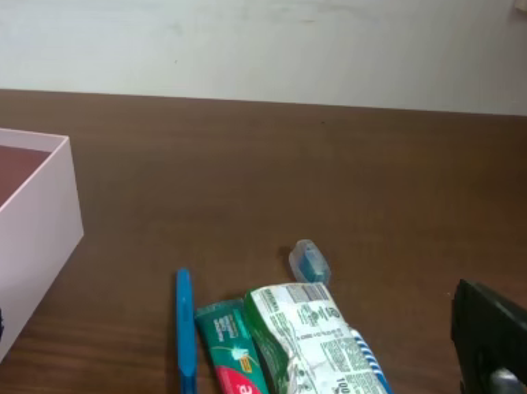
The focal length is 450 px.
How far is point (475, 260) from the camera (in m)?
0.354
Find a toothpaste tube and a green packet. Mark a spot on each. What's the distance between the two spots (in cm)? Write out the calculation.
Toothpaste tube: pixel (225, 334), depth ≈ 27.2 cm
Green packet: pixel (319, 357), depth ≈ 23.9 cm
Offset across the image ≈ 4.9 cm
Depth offset = 27.2 - 23.9 = 3.3 cm
Distance = √(offset across the image² + depth offset²) = √(4.9² + 3.3²) = 5.9 cm
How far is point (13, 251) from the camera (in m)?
0.260
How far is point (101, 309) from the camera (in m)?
0.303
